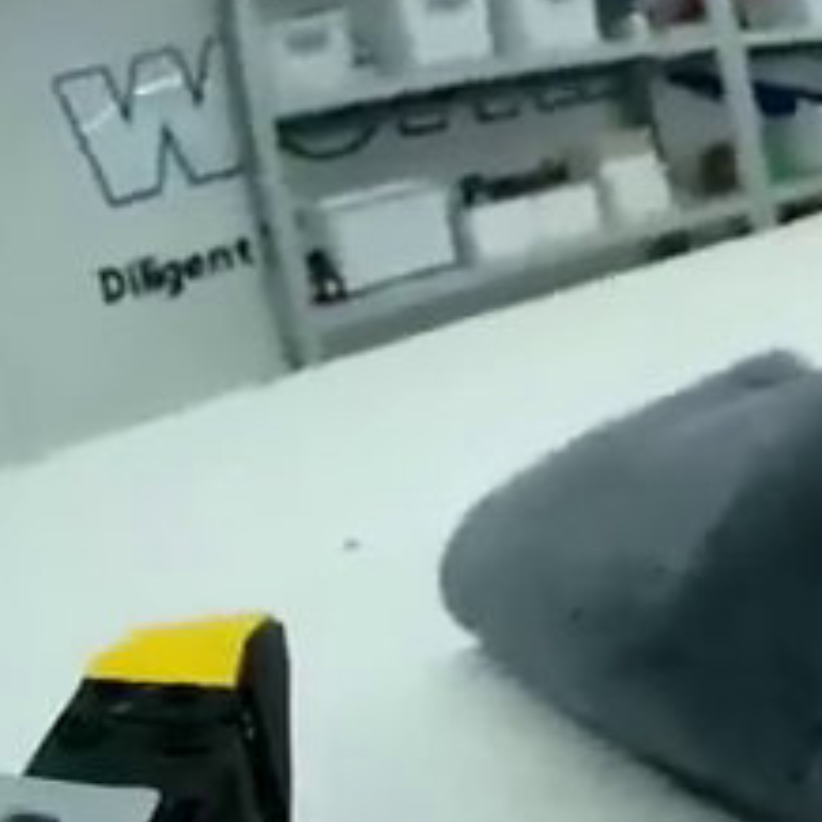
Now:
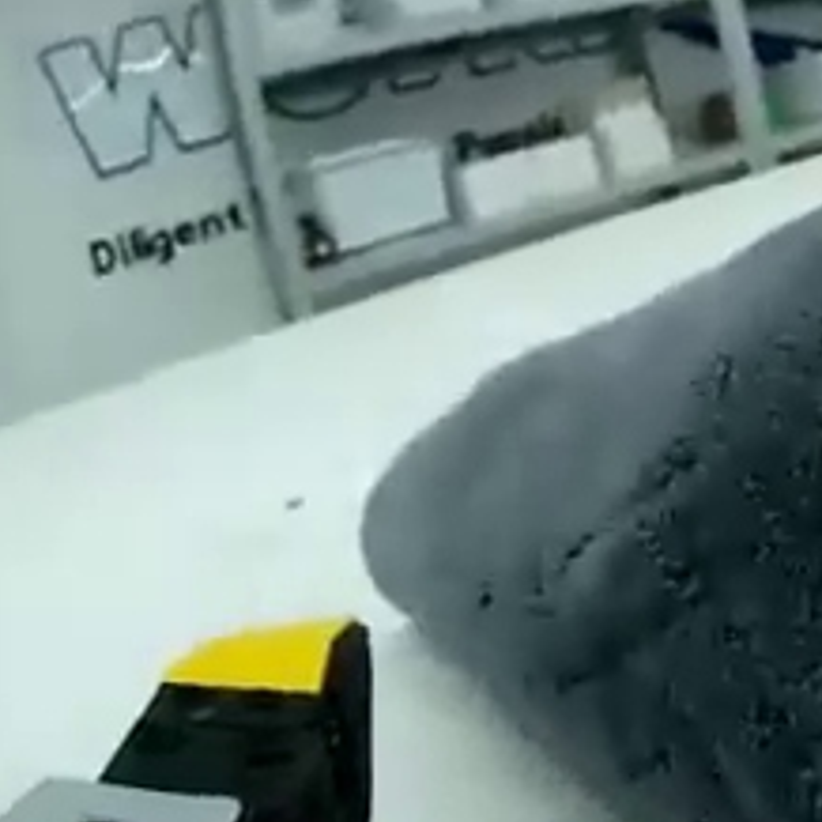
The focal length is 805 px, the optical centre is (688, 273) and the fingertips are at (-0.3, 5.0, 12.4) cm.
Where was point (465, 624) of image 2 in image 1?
[535, 652]
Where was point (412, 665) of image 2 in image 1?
[482, 686]
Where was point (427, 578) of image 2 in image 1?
[511, 617]
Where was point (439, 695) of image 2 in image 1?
[508, 710]
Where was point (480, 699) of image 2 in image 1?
[545, 709]
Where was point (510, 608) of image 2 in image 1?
[572, 639]
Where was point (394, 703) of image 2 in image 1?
[469, 716]
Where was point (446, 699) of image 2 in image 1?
[515, 713]
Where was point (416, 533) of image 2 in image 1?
[498, 582]
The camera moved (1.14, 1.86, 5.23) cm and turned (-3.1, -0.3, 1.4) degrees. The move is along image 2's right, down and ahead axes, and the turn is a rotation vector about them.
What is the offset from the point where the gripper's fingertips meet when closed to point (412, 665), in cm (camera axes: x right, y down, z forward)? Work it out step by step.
In image 1: (482, 686)
Lens distortion: too large to triangulate
Depth ≈ 19.7 cm
Right of the camera ≈ -7.7 cm
Down from the camera ≈ 11.0 cm
Offset = (right, down, depth) − fingertips = (-7.7, 11.0, 19.7) − (-0.3, 5.0, 12.4) = (-7.4, 6.0, 7.3) cm
If I closed now, would that point be between the fingertips? no
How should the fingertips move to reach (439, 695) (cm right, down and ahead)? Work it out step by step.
In image 1: (508, 710)
Lens distortion: too large to triangulate
Depth ≈ 18.2 cm
Right of the camera ≈ -6.5 cm
Down from the camera ≈ 11.0 cm
Offset = (right, down, depth) − fingertips = (-6.5, 11.0, 18.2) − (-0.3, 5.0, 12.4) = (-6.2, 6.0, 5.8) cm
If I closed now, would that point be between the fingertips? no
